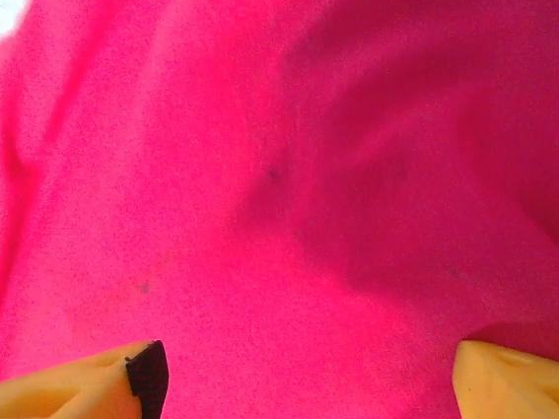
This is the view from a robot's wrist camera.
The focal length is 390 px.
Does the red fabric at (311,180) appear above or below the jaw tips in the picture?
Above
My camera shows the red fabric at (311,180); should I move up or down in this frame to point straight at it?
Up
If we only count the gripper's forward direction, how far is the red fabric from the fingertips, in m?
0.034 m
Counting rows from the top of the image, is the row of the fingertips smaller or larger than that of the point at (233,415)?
Smaller
